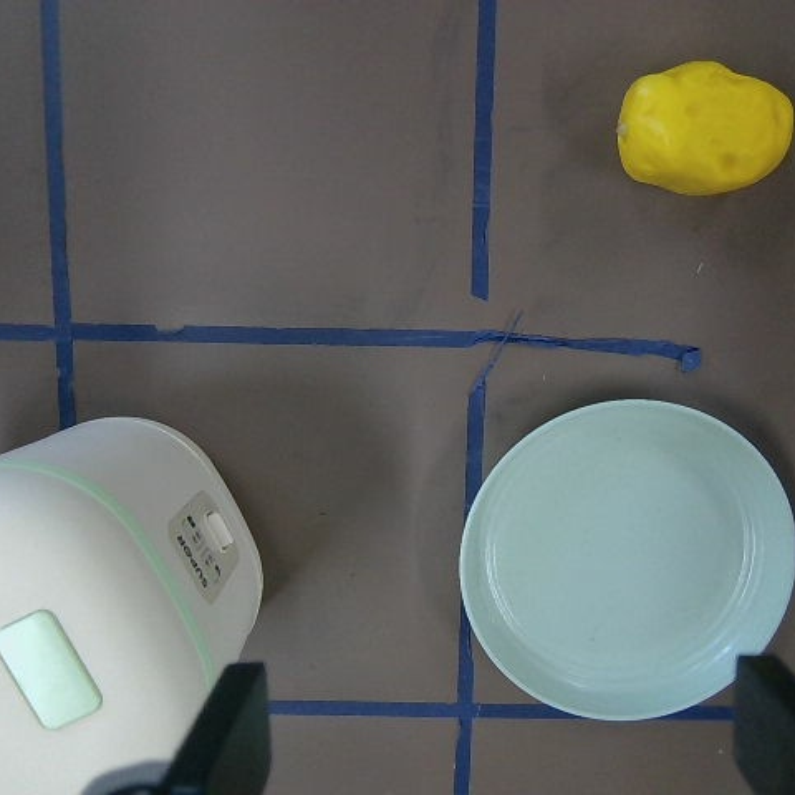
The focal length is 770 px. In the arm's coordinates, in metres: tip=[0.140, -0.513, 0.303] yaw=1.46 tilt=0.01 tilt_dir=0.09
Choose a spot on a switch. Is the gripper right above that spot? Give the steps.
Switch: pixel (217, 530)
Spot straight below the gripper: (459, 441)
Gap right in the picture ≈ -0.125 m
Gap up in the picture ≈ -0.032 m
Picture right, in the arm's axes = (cos(yaw), sin(yaw)) = (cos(1.46), sin(1.46)) = (0.111, 0.994)
Picture up, in the arm's axes = (-sin(yaw), cos(yaw)) = (-0.994, 0.111)
Move = gap right × picture right + gap up × picture up = -0.125 × (0.111, 0.994) + (-0.032) × (-0.994, 0.111) = (0.018, -0.128) m
Target = tip + move = (0.140, -0.513) + (0.018, -0.128) = (0.158, -0.641) m
Length of the move = √(0.018² + (-0.128)²) = 0.129 m
Lined up (within 0.02 m)? 0.129 ≥ 0.02, so no
